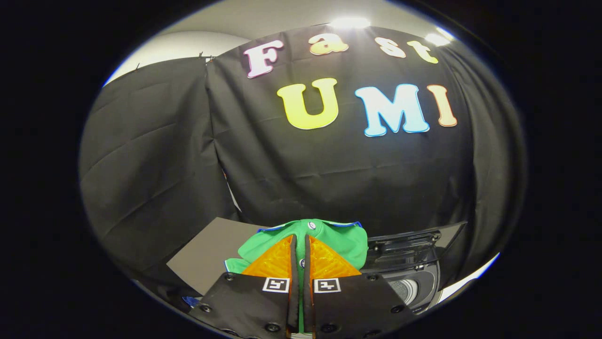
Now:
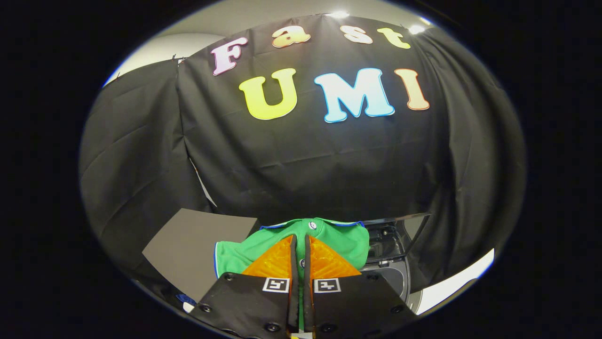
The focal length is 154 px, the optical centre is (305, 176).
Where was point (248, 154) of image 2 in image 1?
[284, 163]
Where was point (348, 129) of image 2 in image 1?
[386, 144]
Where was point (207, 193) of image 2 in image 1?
[235, 200]
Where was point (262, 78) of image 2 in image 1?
[302, 86]
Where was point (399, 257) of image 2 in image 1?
[432, 261]
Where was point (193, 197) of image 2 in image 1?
[219, 203]
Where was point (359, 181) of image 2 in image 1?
[392, 194]
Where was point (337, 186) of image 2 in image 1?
[372, 199]
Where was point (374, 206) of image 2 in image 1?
[402, 219]
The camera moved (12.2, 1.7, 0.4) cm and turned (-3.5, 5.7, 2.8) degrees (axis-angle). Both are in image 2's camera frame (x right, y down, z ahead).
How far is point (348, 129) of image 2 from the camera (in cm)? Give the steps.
Match in image 1: (386, 144)
Lens distortion: too large to triangulate
Estimated depth: about 72.0 cm
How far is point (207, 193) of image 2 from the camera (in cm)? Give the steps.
Match in image 1: (235, 200)
Lens distortion: too large to triangulate
Estimated depth: about 93.5 cm
